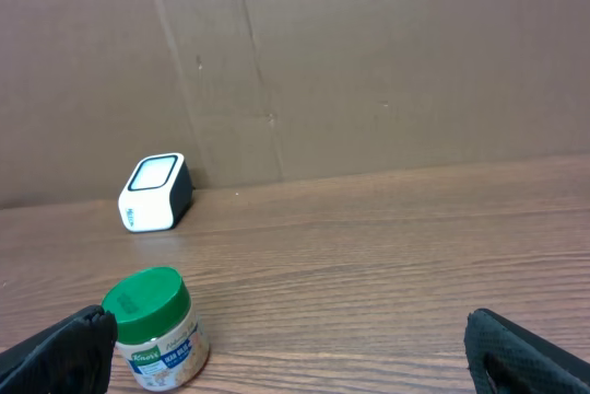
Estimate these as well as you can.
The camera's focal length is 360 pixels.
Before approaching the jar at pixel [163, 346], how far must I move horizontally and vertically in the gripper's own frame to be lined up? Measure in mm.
Left 105 mm / down 150 mm.
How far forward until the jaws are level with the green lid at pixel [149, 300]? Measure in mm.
147 mm.
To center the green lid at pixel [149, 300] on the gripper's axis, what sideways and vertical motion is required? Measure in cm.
Left 11.8 cm / down 12.1 cm.
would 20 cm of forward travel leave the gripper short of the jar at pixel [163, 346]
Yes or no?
No.
